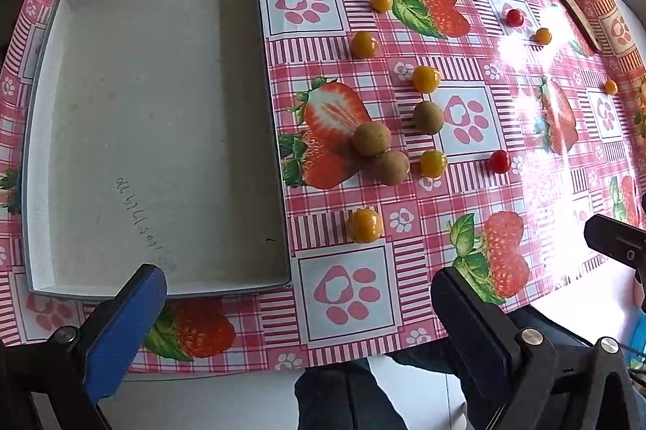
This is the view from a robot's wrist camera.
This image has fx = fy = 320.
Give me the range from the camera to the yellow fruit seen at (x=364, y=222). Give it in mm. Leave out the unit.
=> 206
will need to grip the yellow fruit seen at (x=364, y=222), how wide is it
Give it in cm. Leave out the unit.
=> 2.4
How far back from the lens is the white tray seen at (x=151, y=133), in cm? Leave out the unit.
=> 22.8
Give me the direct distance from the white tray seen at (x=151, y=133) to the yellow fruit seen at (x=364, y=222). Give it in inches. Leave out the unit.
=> 6.7
